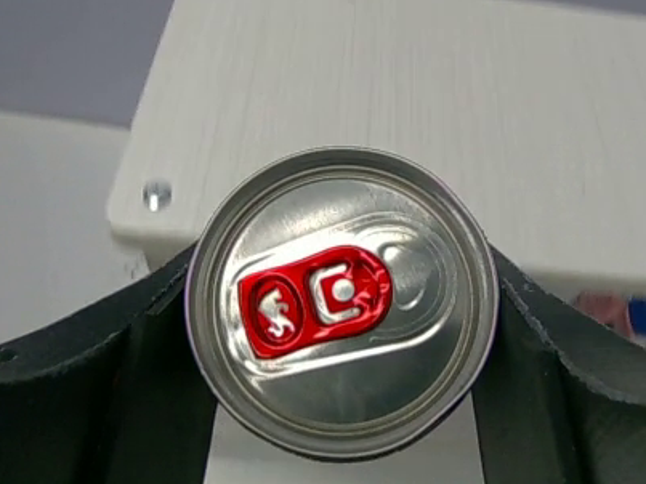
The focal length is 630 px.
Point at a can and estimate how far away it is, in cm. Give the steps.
Pixel: (342, 294)
Opposite edges: (230, 413), (450, 193)
Apparent size = sqrt((450 - 230)^2 + (413 - 193)^2) = 311 px
Physical size: about 5.3 cm
Distance = focal length * physical size / apparent size = 630 * 5.3 / 311 = 10.7 cm
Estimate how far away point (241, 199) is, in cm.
11.3
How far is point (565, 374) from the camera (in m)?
0.072
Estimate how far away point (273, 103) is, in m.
0.314
